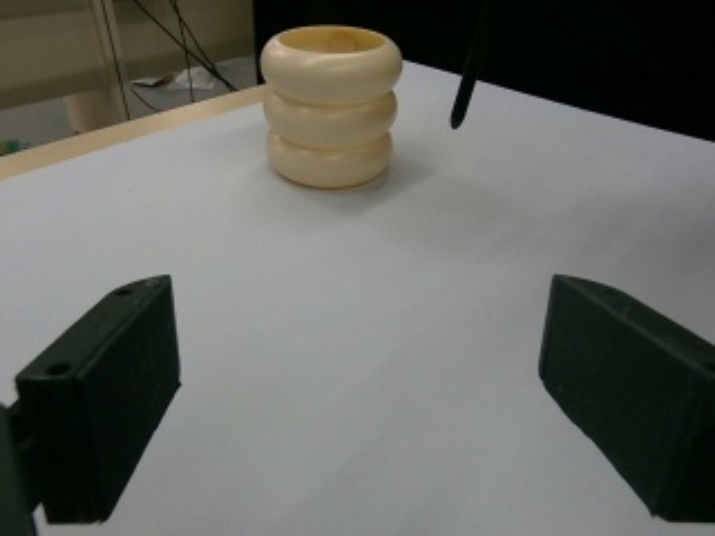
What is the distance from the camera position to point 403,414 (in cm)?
22.1

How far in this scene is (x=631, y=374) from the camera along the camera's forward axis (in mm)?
81

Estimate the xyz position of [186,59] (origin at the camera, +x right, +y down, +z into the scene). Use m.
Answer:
(-0.455, -0.555, 1.253)

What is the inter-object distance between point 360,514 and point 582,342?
128 mm

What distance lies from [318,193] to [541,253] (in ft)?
0.53

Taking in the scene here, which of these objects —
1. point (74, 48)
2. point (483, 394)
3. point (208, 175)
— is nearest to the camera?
point (483, 394)

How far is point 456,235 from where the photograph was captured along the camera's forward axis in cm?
33.7

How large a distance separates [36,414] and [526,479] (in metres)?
0.19

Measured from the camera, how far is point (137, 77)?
4.053 ft

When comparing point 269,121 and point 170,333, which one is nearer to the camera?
point 170,333

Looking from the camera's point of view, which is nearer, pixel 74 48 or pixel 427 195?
pixel 427 195

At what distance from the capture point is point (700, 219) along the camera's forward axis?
0.37 meters

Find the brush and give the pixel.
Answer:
(468,77)

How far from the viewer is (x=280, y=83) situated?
0.33m

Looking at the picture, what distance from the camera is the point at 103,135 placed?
47.9 cm

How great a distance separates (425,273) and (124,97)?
1268mm

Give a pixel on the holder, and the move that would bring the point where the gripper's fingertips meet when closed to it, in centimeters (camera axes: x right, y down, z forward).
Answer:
[331, 106], offset (-1.9, -11.8, 21.7)

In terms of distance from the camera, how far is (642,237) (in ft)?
1.15

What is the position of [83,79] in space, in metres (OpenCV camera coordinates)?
(-0.740, -0.511, 1.252)
